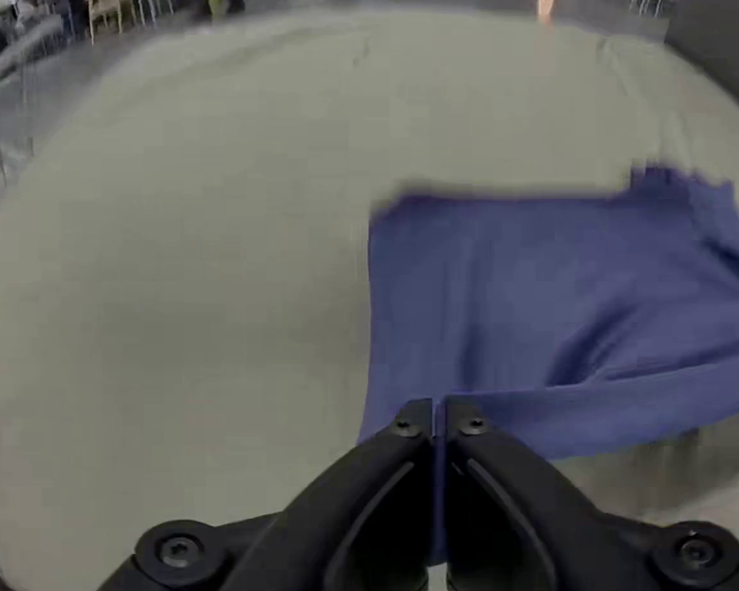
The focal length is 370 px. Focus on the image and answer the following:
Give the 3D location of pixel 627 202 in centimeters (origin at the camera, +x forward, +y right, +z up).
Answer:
(37.6, 32.8, 11.2)

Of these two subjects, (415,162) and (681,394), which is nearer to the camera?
(681,394)

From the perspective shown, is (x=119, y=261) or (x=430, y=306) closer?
(x=430, y=306)

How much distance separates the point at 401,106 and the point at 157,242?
1.391 ft

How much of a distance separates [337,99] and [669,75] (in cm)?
93.8

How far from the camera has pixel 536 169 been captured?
1.447 feet

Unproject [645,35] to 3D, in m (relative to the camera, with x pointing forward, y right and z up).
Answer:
(2.378, 2.839, 2.693)

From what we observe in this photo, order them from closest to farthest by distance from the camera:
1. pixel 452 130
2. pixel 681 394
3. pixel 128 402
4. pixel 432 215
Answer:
pixel 681 394
pixel 128 402
pixel 432 215
pixel 452 130

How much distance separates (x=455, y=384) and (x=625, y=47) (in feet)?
3.954

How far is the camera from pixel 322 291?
1.196 feet

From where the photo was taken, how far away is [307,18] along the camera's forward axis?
866 mm

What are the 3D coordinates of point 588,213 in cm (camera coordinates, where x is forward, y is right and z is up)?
(37.4, 25.9, 9.3)

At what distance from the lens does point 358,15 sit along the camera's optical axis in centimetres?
86.1

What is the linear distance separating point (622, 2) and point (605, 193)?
19.602ft

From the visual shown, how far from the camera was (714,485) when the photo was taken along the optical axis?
0.675 ft

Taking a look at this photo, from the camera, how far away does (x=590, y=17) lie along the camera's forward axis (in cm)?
259.5

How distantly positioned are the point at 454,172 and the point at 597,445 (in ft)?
1.217

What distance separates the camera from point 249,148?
507mm

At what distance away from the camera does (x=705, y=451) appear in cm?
22.5

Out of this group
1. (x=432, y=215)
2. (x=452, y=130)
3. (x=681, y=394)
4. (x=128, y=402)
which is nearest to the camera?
(x=681, y=394)

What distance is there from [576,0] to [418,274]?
512.1 centimetres

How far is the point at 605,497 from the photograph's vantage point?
0.764ft

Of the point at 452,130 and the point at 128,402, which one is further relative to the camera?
the point at 452,130
